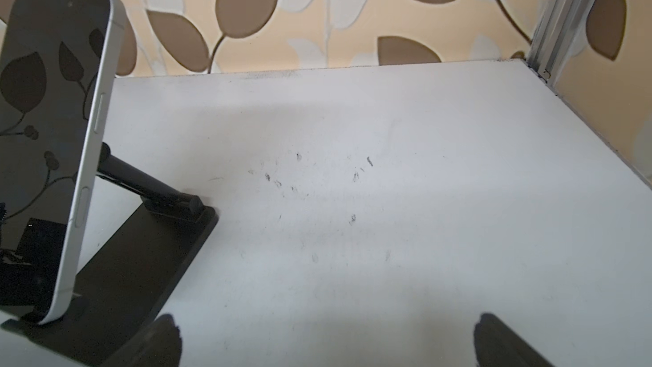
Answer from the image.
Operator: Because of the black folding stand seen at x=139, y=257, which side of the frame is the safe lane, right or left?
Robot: Right.
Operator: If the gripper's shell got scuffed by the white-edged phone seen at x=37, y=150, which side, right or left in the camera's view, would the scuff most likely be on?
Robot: Left.
